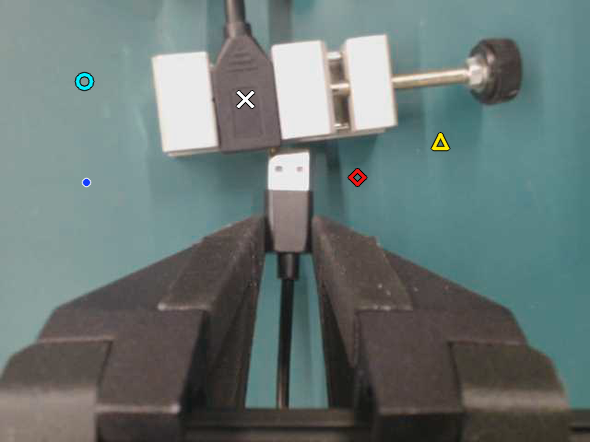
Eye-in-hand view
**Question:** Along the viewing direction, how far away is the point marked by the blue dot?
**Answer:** 17.9 cm

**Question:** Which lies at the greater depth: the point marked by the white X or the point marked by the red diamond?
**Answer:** the point marked by the red diamond

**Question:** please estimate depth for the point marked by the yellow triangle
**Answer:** 19.4 cm

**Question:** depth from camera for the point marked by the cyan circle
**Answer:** 17.8 cm

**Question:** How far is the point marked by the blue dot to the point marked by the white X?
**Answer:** 5.5 cm

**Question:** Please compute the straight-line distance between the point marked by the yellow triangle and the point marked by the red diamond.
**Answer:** 3.0 cm

